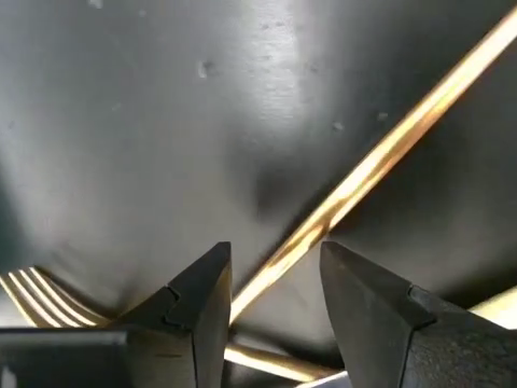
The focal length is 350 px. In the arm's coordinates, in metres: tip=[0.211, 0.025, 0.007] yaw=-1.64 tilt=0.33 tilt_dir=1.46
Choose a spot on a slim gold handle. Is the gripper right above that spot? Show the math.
Slim gold handle: at (404, 136)
Spot straight below the gripper: (284, 244)
Error right in the image ≈ 0.032 m
Error up in the image ≈ 0.038 m
Image right, in the arm's axes = (cos(yaw), sin(yaw)) = (cos(-1.64), sin(-1.64)) = (-0.069, -0.998)
Image up, in the arm's axes = (-sin(yaw), cos(yaw)) = (0.998, -0.069)
Move = error right × image right + error up × image up = 0.032 × (-0.069, -0.998) + 0.038 × (0.998, -0.069) = (0.036, -0.035) m
New position = tip + move = (0.211, 0.025) + (0.036, -0.035) = (0.247, -0.010) m
Distance to move = √(0.036² + (-0.035)²) = 0.050 m
Lined up (within 0.02 m)? 0.050 ≥ 0.02, so no
